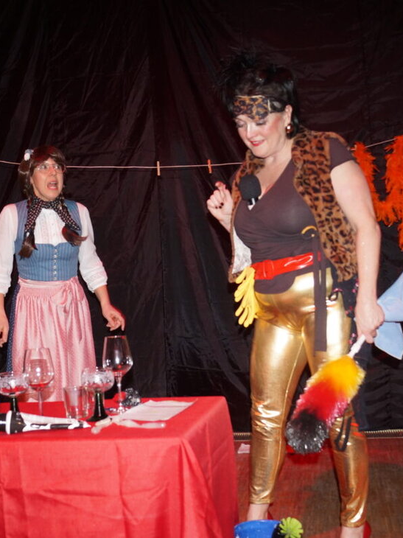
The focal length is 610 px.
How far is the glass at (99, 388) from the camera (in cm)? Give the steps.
Endpoints: (95, 367), (105, 418)
Physical span ≈ 13.0 cm
Apparent span = √((105 − 95)² + (418 − 367)²) = 52 px
Depth = focal length × physical span / apparent span = 610 × 13.0 / 52 = 152.5 cm
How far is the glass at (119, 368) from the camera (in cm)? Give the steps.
Endpoints: (118, 334), (118, 411)
Physical span ≈ 20.4 cm
Apparent span = 411 − 334 = 77 px
Depth = focal length × physical span / apparent span = 610 × 20.4 / 77 = 161.6 cm
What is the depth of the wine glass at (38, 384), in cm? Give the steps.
Endpoints: (29, 349), (42, 414)
Physical span ≈ 17.6 cm
Apparent span = √((42 − 29)² + (414 − 349)²) = 66 px
Depth = focal length × physical span / apparent span = 610 × 17.6 / 66 = 162.7 cm
